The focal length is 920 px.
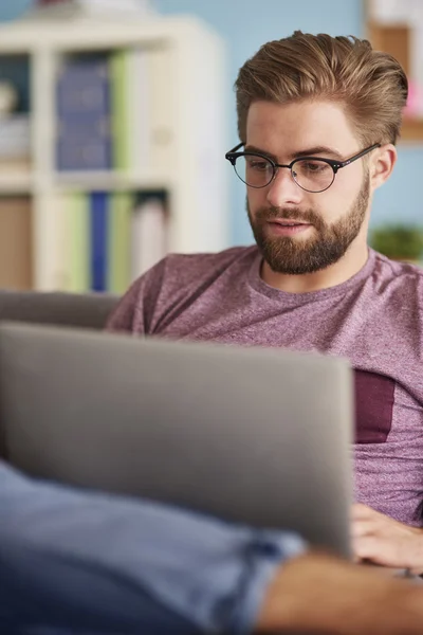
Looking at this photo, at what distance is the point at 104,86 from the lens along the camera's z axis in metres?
2.99

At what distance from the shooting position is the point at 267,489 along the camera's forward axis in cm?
73

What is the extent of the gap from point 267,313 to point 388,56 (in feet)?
1.44

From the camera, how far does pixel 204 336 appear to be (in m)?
1.38

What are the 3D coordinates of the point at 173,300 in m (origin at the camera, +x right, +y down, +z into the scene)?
(-0.06, -0.03, 1.48)

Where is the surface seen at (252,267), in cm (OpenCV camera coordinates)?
(7, -8, 147)

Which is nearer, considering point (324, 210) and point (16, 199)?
point (324, 210)

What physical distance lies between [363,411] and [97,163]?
6.58ft

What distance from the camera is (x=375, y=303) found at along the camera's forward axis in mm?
1310

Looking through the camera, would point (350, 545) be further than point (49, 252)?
No

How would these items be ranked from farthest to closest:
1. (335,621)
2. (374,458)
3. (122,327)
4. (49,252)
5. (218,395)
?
(49,252) > (122,327) > (374,458) > (218,395) > (335,621)

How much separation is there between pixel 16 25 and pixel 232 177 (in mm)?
884

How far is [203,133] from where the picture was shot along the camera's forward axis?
10.0 ft

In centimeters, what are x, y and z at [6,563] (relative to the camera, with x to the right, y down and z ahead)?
(-15, 19, 69)

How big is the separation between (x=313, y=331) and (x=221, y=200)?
6.38 feet

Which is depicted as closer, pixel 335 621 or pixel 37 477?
pixel 335 621

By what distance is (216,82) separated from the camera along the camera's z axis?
3.14 metres

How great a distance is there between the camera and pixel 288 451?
28.0 inches

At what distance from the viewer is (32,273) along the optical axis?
3.17 meters

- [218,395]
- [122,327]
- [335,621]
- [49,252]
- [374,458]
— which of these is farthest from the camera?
[49,252]

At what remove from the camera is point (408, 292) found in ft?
4.33

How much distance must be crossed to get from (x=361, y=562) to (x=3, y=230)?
2340 mm

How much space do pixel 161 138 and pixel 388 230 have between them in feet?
2.66
